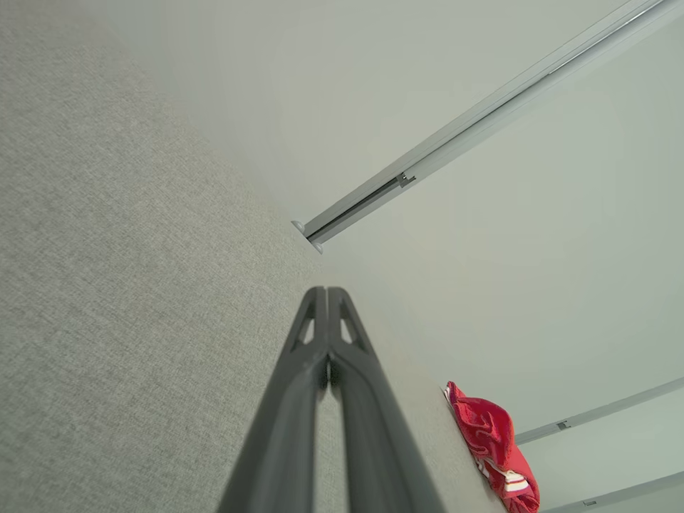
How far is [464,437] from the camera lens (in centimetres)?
56.2

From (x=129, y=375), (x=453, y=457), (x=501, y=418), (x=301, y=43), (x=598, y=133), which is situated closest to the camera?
(x=129, y=375)

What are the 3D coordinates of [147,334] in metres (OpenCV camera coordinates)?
(-0.105, 0.042, 0.185)

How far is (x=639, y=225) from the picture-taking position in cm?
79.2

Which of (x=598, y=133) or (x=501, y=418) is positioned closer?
(x=501, y=418)

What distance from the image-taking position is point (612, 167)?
73.2 centimetres

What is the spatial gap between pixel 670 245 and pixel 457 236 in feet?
1.655

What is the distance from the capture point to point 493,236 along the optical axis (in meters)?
0.820

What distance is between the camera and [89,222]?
19.3cm

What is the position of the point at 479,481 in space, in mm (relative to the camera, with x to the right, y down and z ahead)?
(208, 340, 511)

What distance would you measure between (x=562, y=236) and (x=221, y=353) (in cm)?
84.1

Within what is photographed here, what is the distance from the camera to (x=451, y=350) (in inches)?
39.50

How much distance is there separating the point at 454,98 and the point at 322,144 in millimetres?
266

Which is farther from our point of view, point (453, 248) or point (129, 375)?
point (453, 248)

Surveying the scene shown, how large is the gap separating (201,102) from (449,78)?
1.545 ft

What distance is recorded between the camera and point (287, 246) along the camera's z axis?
1.300 ft

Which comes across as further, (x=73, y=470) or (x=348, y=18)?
(x=348, y=18)

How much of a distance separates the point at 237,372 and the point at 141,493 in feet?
0.281

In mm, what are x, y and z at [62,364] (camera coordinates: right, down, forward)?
(-122, 47, 145)

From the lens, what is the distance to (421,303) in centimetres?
92.3

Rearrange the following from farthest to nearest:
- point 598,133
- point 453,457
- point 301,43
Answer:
1. point 598,133
2. point 301,43
3. point 453,457

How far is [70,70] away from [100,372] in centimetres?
23.4

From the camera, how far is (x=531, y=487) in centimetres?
54.0
